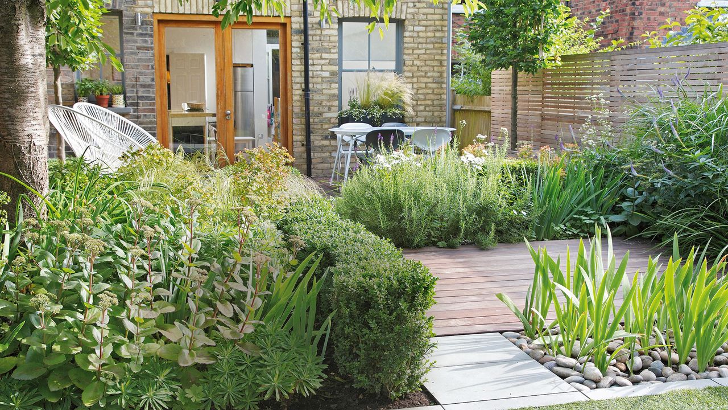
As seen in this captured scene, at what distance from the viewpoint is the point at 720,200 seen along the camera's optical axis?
4.45m

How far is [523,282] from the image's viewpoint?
12.3 feet

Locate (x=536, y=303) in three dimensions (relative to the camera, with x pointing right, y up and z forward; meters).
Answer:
(0.78, -0.45, 2.91)

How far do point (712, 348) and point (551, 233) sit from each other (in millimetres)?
2447

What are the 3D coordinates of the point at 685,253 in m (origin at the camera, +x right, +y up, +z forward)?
(2.25, -0.34, 4.48)

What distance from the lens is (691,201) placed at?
15.4ft

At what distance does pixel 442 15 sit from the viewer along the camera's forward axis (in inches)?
375

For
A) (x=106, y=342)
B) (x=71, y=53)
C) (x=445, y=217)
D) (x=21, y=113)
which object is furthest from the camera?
(x=71, y=53)

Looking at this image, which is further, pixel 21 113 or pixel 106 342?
pixel 21 113

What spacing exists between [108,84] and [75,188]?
605 cm

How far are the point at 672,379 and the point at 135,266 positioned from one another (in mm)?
2162

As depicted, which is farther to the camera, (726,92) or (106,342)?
(726,92)

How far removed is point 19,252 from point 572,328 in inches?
90.3

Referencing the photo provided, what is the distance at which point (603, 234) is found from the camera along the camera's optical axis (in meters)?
5.06

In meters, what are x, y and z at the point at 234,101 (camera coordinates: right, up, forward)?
(-1.84, 1.47, 9.11)

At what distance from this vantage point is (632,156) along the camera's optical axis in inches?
214

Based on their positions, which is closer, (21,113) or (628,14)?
(21,113)

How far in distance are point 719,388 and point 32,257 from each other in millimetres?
2595

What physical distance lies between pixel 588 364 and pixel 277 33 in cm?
750

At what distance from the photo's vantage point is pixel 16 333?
214 cm

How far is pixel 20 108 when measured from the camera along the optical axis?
115 inches

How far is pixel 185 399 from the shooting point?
2154 mm

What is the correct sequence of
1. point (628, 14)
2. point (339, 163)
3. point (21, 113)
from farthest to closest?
point (628, 14) → point (339, 163) → point (21, 113)
